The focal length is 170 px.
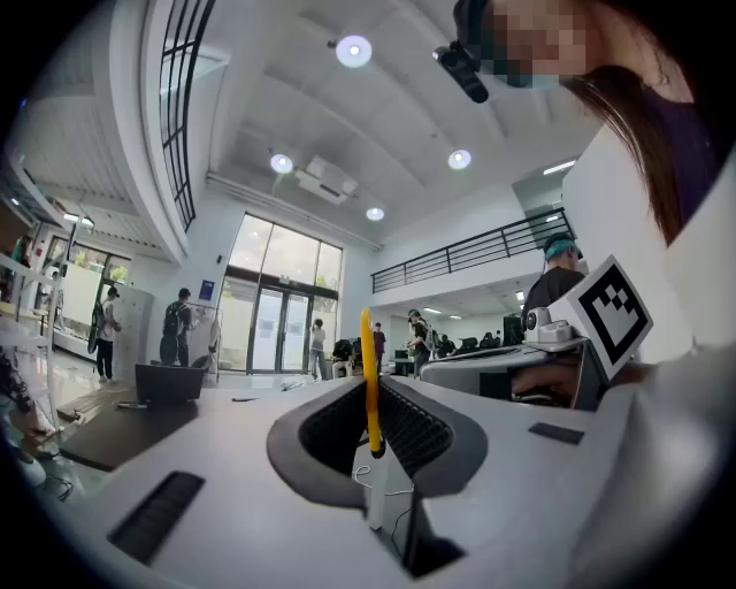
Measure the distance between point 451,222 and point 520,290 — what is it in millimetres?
2733

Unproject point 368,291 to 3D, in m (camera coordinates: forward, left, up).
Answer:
(6.319, 0.038, 0.022)

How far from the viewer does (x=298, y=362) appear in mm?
4569

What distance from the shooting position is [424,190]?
501.6 centimetres

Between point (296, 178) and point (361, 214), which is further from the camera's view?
point (361, 214)

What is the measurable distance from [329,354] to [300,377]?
122.5 cm

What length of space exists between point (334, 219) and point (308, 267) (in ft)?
6.095

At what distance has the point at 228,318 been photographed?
3.511 m

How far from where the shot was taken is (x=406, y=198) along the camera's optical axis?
537.0 centimetres

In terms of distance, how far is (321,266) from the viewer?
18.176 ft

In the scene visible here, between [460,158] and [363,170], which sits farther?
[363,170]

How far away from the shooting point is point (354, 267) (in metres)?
6.109

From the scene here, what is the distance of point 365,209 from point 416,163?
93.37 inches

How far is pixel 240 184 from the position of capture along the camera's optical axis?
3.383 meters

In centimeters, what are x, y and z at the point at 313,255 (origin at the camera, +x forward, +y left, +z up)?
(542.4, 182.8, 118.1)

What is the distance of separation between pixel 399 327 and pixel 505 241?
482.7 cm

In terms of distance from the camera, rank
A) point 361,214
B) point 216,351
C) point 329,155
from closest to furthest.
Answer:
point 216,351
point 329,155
point 361,214

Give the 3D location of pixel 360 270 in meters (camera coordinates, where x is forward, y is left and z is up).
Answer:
(6.257, 0.331, 0.777)

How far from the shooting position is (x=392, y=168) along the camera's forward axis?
4350 millimetres

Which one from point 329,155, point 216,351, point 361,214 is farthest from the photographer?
point 361,214

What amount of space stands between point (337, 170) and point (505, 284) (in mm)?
5036

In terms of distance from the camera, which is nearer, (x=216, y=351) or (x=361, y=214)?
(x=216, y=351)

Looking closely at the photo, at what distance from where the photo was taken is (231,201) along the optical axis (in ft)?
11.714
